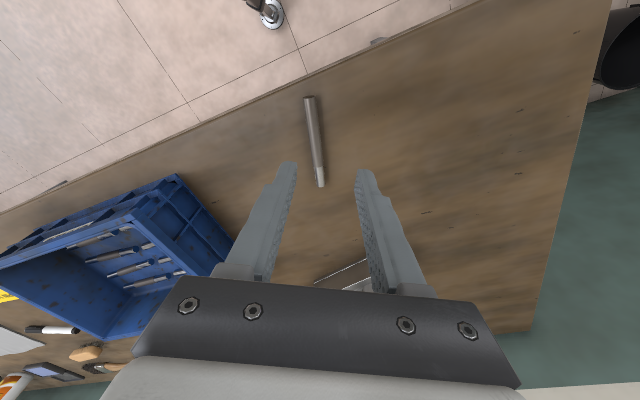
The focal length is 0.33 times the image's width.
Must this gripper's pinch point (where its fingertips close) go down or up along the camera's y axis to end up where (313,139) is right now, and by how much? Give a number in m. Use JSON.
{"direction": "up", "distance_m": 0.052}

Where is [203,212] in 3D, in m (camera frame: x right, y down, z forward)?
(-0.174, 0.019, 0.345)

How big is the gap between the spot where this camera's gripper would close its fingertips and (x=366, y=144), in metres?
0.132

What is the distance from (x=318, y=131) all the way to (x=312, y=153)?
0.027m

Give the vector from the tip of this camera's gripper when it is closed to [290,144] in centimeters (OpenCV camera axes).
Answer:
(-4.1, -5.0, 11.5)

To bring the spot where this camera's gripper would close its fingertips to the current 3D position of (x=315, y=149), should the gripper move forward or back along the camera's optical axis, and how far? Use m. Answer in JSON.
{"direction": "forward", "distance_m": 0.103}

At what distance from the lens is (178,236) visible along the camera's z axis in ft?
0.942

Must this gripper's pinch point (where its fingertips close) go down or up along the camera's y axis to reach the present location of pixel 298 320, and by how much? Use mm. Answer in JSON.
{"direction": "down", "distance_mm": 46}

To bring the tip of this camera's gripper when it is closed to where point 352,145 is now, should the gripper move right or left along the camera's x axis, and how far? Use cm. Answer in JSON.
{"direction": "right", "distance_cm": 3.5}

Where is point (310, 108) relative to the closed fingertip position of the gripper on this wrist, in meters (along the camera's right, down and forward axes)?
(-0.015, -0.079, 0.076)

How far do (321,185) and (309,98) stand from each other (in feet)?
0.350

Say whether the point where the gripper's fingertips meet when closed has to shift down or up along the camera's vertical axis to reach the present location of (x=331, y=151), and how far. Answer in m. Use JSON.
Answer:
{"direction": "up", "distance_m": 0.043}

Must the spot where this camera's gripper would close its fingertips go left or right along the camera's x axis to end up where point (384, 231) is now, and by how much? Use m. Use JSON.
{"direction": "right", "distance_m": 0.024}

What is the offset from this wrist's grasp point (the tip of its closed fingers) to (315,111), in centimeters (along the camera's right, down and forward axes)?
(-0.9, -7.7, 8.0)

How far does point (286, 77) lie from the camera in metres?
1.047

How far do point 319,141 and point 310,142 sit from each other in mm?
11

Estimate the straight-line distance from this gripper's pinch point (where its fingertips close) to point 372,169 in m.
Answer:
0.147

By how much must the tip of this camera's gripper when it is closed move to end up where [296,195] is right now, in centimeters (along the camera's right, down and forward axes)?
(-3.8, 1.1, 16.0)

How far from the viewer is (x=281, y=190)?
0.125m

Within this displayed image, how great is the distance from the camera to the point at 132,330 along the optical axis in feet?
1.334
